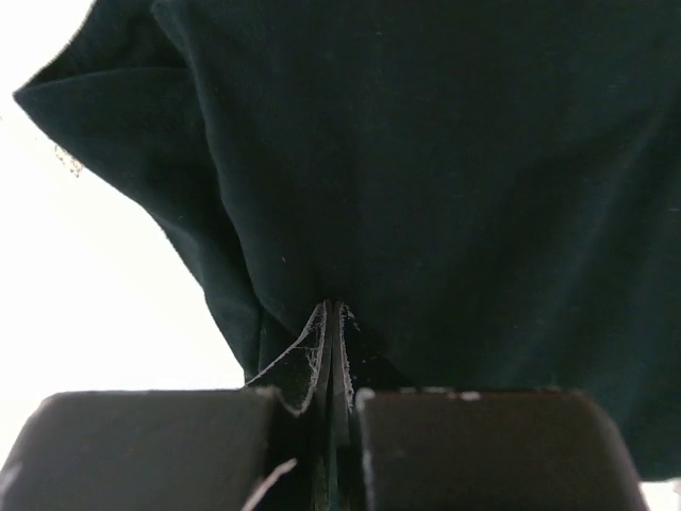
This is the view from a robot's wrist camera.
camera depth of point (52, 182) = 145 millimetres
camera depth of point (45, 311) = 156 millimetres
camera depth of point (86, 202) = 148 millimetres
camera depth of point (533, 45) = 133 millimetres
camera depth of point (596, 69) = 137 millimetres
